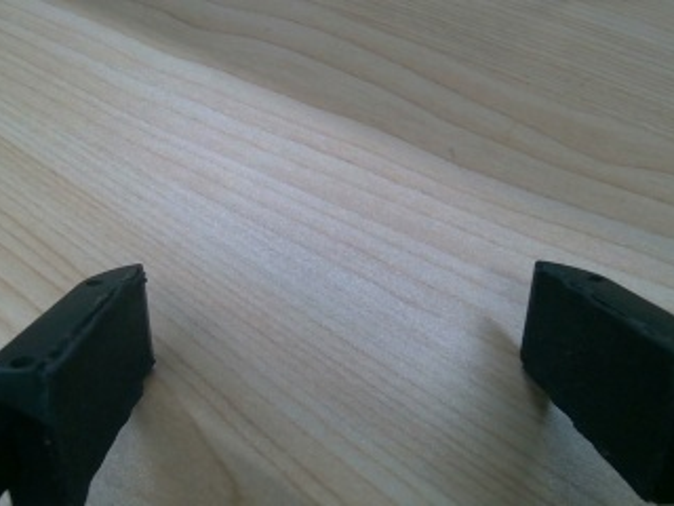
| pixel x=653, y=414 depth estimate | 65 mm |
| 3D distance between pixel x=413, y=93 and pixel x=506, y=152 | 33 mm |
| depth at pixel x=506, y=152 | 133 mm |
